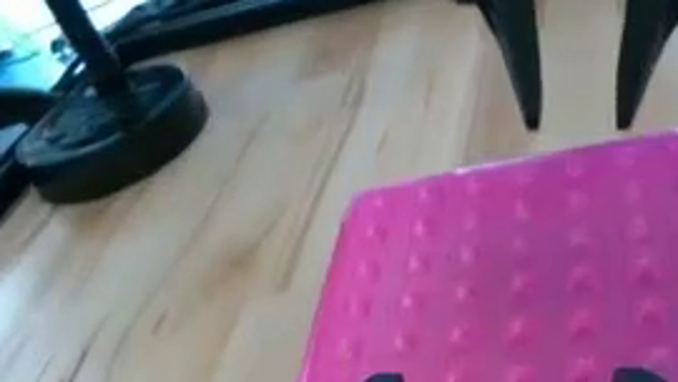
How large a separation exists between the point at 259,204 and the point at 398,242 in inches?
8.00

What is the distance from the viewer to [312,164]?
0.474 meters

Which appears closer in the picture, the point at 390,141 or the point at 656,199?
the point at 656,199

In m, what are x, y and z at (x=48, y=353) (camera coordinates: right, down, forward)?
(-0.142, 0.081, 0.416)

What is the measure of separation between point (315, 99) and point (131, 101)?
13.0 cm

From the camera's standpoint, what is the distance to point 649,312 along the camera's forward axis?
19.7 cm

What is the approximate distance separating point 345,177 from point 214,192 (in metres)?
0.087

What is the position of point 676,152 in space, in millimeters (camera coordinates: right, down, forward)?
(105, -12, 245)

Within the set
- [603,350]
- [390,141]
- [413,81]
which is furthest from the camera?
[413,81]

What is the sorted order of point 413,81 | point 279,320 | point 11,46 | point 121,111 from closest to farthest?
point 279,320
point 413,81
point 121,111
point 11,46

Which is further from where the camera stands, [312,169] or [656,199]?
[312,169]

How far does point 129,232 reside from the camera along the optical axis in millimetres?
490

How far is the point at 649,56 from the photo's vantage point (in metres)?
0.232

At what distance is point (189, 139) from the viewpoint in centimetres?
55.8

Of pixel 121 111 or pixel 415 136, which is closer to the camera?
pixel 415 136

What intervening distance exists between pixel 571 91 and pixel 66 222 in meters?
0.317

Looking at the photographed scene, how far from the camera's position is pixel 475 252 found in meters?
0.245

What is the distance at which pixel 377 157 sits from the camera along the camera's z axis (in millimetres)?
454

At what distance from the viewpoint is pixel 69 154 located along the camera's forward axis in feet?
1.780

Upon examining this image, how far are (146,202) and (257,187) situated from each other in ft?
0.259

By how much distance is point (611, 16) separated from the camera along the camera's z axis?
488 millimetres

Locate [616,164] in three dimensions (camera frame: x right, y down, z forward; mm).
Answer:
(88, -9, 252)

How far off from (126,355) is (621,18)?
1.100 ft
